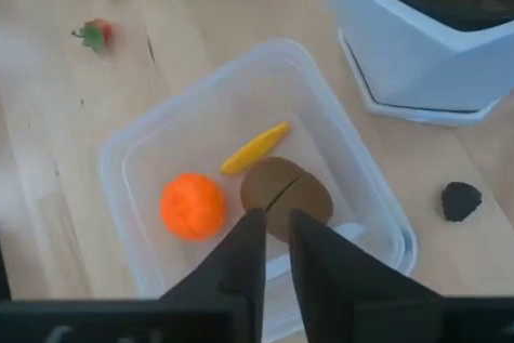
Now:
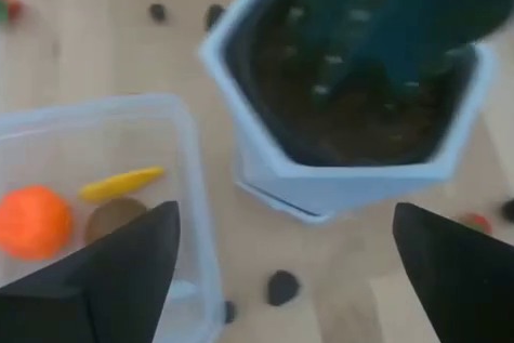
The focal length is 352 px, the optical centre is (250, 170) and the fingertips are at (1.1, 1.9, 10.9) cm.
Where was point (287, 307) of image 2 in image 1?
[472, 219]
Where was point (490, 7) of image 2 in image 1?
out of view
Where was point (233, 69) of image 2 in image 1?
out of view
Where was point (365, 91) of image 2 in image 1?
out of view
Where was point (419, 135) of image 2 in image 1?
out of view
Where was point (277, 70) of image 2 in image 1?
out of view
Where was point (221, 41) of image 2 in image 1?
out of view
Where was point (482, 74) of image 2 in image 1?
out of view
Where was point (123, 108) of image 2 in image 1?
[237, 71]
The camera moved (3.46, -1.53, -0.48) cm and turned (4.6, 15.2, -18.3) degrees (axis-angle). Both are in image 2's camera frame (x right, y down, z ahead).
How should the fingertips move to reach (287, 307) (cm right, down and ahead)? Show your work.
In image 1: (472, 219)
Lens distortion: small
Without the rotation = (472, 219) rotated by (-4.6, -15.2, 18.3) degrees = (335, 288)
Shift in x = 335 - 287 = 48 px
Pixels from centre = 335 - 250 = 85 px
Depth = (focal length × move right - pixels from centre × move ahead) / shift = (352 × 3.46 - 85 × (-0.48)) / 48 = (1217.92 - (-40.8)) / 48 = 1258.72 / 48 = 26.2 cm
Right of the camera = (x - centre x) × depth / focal length = (287 - 250) × 26.2 / 352 = 2.8 cm
Down from the camera = (y - centre y) × depth / focal length = (307 - 170) × 26.2 / 352 = 10.2 cm
Offset = (right, down, depth) - fingertips = (2.8, 10.2, 26.2) - (1.1, 1.9, 10.9) = (1.7, 8.3, 15.3) cm
Is that point where the fingertips would close? no
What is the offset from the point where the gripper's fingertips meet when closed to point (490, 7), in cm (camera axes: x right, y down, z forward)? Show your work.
In image 1: out of view, so can't triangulate
Depth ≈ 10.3 cm
Right of the camera = (x - centre x) × depth / focal length = (490 - 250) × 10.3 / 352 = 7.0 cm
Down from the camera = (y - centre y) × depth / focal length = (7 - 170) × 10.3 / 352 = -4.8 cm
Offset = (right, down, depth) - fingertips = (7.0, -4.8, 10.3) - (1.1, 1.9, 10.9) = (5.9, -6.7, -0.6) cm
Is that point where the fingertips would close? no
